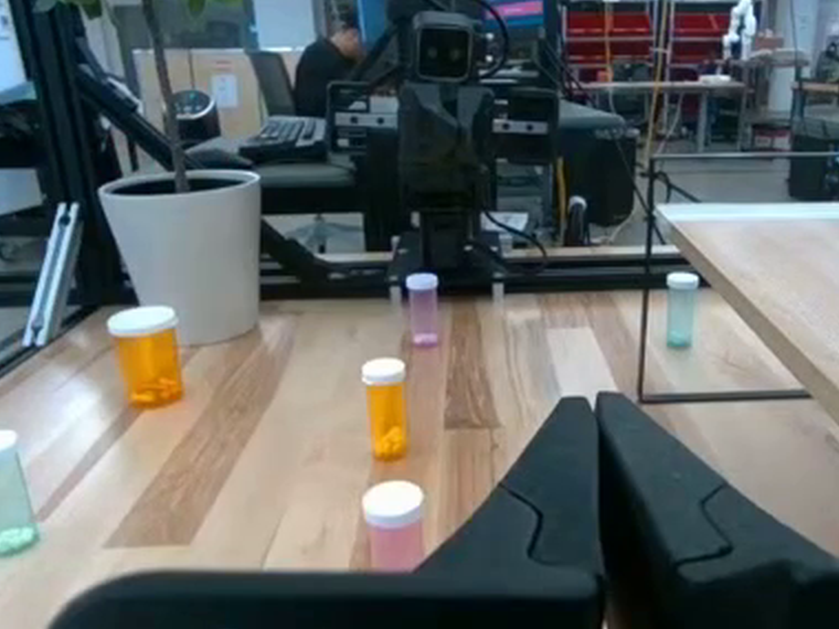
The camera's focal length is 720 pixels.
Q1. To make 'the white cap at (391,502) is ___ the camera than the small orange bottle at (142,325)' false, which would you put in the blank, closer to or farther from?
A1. farther from

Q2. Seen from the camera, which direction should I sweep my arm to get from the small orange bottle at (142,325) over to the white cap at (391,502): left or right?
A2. right

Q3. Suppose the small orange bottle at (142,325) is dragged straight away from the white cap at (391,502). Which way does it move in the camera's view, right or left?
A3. left

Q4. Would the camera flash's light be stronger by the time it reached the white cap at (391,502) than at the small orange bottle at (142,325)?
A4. yes

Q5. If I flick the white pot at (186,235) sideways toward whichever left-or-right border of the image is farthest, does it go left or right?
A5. right

